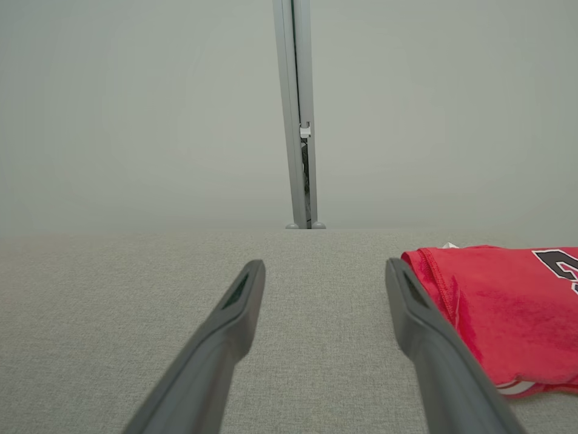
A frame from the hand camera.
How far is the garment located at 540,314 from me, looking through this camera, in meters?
0.225 meters
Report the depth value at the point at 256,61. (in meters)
0.698 meters
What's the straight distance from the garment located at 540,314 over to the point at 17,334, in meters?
0.524 meters
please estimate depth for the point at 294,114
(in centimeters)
73.3 centimeters
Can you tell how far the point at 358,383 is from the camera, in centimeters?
24.2 centimeters
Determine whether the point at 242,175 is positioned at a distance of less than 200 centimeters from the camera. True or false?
true
